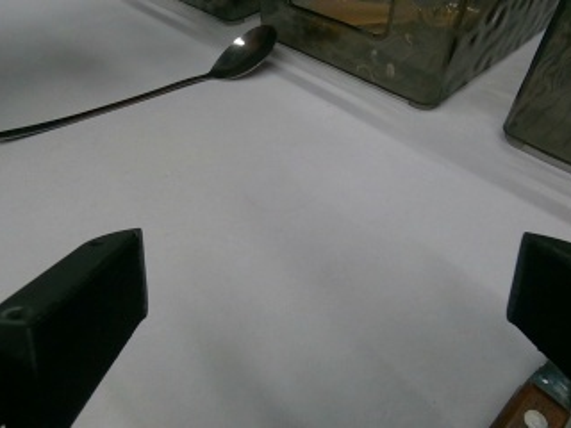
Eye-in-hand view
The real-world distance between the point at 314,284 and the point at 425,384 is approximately 51 mm.
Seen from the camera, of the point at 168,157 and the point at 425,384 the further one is the point at 168,157.
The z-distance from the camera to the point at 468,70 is 221 mm.
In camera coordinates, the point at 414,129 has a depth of 208 mm.
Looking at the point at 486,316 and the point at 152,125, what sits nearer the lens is the point at 486,316.
